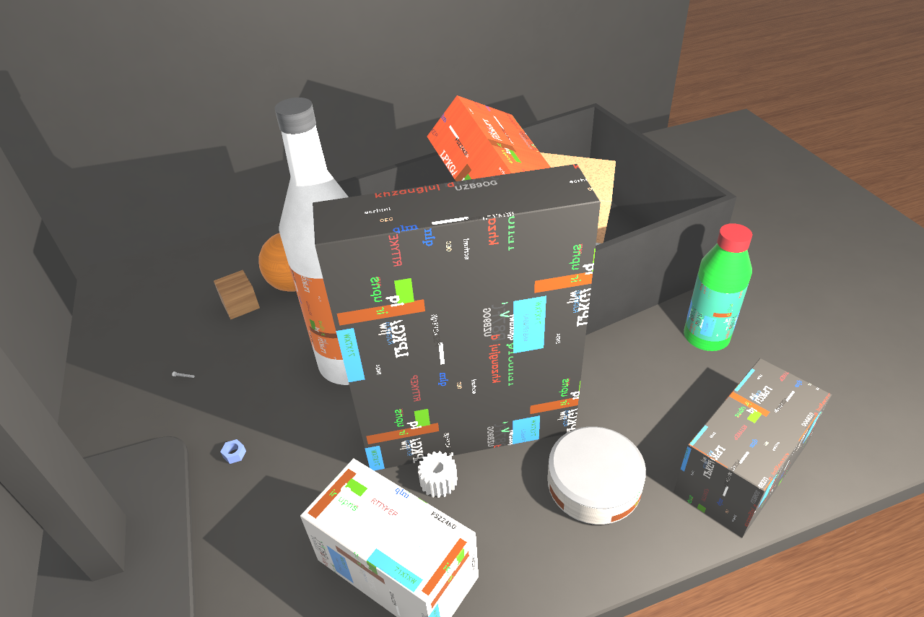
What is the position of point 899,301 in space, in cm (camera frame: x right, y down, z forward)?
(50.2, -0.8, 77.7)

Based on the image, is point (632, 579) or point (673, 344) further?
point (673, 344)

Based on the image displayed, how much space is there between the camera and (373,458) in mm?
630

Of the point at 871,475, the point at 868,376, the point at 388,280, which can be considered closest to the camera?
the point at 388,280

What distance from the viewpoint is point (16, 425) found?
0.45 metres

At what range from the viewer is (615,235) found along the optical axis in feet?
2.91

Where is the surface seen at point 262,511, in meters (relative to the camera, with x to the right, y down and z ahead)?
(-0.182, 0.186, 0.618)

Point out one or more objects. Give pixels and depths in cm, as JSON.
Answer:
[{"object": "cube", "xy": [237, 294], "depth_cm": 79.1}]

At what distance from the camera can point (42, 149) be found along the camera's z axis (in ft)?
3.25

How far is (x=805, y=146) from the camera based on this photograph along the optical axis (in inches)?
85.14

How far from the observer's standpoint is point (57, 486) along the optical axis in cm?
48.9

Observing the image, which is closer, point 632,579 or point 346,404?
point 632,579

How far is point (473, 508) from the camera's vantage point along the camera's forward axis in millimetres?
611

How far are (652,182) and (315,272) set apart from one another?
0.46 meters

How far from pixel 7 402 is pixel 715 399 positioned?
1.994ft

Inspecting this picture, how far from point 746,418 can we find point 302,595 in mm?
402

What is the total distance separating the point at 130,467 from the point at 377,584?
0.29 meters

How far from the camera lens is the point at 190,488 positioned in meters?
0.64
